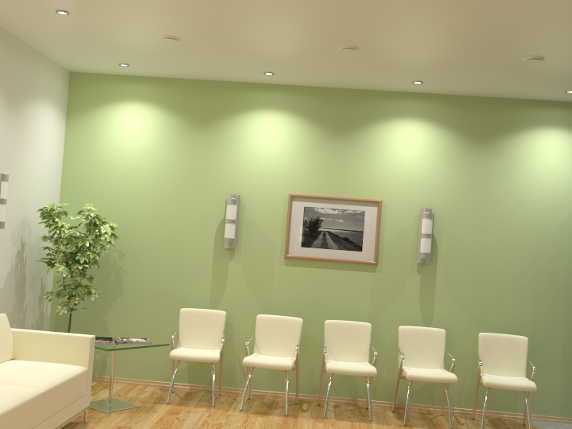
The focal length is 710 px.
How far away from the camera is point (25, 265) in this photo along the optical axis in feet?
23.0

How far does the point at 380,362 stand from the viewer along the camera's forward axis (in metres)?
7.47

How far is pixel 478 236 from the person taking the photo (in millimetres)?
7451

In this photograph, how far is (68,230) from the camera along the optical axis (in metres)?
6.88

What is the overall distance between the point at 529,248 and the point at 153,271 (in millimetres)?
4011

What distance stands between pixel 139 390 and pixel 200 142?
271 cm

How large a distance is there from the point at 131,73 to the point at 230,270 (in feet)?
7.82

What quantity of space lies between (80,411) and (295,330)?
235cm

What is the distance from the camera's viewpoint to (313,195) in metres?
7.56

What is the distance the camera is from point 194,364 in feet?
24.9

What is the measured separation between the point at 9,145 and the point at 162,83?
1.90 metres

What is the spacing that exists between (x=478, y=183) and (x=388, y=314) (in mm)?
1686

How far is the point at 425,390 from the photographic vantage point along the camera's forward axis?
24.3ft

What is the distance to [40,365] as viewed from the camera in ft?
18.7

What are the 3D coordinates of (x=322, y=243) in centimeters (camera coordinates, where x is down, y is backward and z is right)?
(31, -755, 39)

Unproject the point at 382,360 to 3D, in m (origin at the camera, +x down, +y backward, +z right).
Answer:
(1.54, -7.46, 1.02)

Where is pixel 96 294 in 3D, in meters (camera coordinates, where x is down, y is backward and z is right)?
(0.81, -7.14, -1.92)

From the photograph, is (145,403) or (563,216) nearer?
(145,403)

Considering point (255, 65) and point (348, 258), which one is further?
point (348, 258)

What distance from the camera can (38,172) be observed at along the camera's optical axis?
7.17 m

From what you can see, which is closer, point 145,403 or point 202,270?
point 145,403
